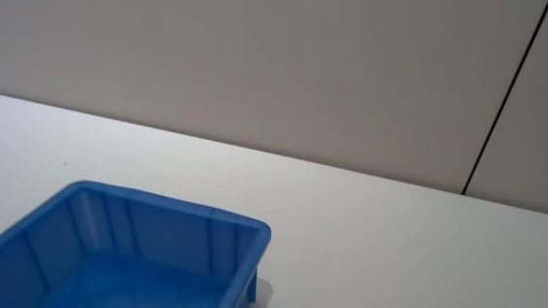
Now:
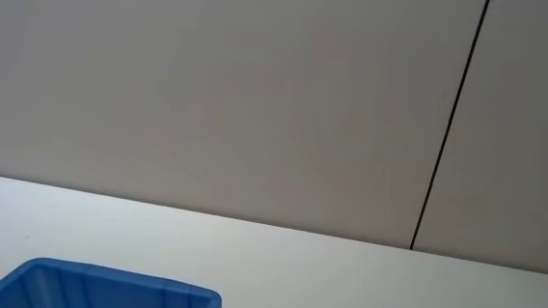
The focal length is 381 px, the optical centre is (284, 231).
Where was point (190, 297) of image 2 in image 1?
[237, 227]
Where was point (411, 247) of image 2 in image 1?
[463, 192]
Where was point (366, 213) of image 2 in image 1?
[417, 153]
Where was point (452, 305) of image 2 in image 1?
[507, 254]
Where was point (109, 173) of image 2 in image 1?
[146, 102]
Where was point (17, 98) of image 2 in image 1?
[51, 16]
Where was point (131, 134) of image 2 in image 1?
[170, 59]
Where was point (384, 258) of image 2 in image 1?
[434, 201]
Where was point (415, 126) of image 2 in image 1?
[485, 54]
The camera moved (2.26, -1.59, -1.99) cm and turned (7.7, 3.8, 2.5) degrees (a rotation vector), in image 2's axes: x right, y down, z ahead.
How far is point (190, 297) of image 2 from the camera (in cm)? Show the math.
In image 1: (237, 227)
Lens distortion: small
Without the rotation = (237, 227) rotated by (-7.7, -3.8, -2.5) degrees = (212, 281)
Shift in x = 212 - 190 = 22 px
Pixels from centre = 212 - 284 = -72 px
Depth = (focal length × move right - pixels from centre × move ahead) / shift = (381 × 2.26 - (-72) × (-1.99)) / 22 = (861.06 - 143.28) / 22 = 717.78 / 22 = 32.6 cm
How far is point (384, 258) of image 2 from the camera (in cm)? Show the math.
In image 1: (434, 201)
Lens distortion: small
Without the rotation = (434, 201) rotated by (-7.7, -3.8, -2.5) degrees = (405, 247)
Shift in x = 405 - 384 = 21 px
Pixels from centre = 405 - 284 = 121 px
Depth = (focal length × move right - pixels from centre × move ahead) / shift = (381 × 2.26 - 121 × (-1.99)) / 21 = (861.06 - (-240.79)) / 21 = 1101.85 / 21 = 52.5 cm
